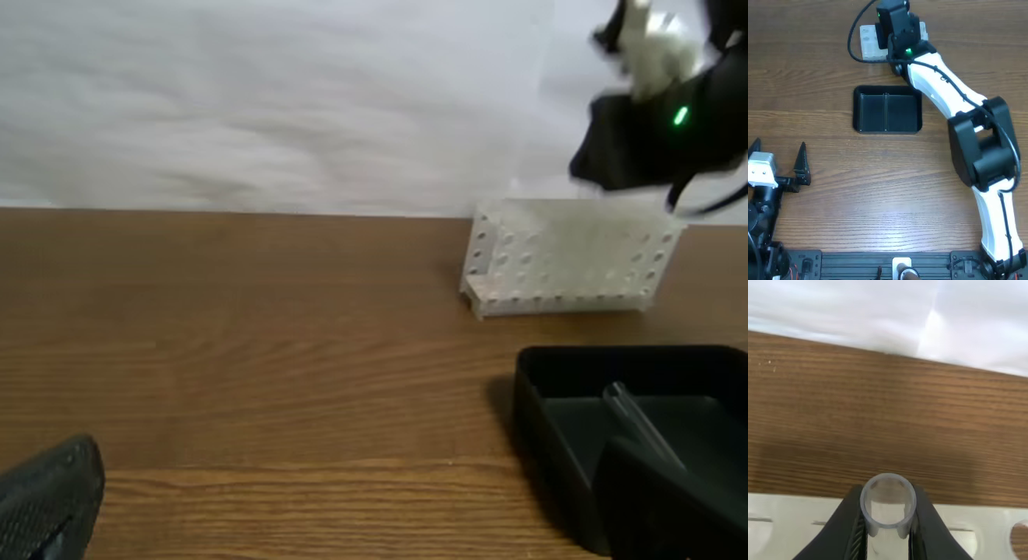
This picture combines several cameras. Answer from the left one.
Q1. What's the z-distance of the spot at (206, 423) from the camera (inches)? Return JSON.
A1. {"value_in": 12.8}

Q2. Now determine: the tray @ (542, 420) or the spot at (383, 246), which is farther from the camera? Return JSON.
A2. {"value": "spot at (383, 246)"}

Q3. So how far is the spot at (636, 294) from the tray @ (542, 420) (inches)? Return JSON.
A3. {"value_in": 9.6}

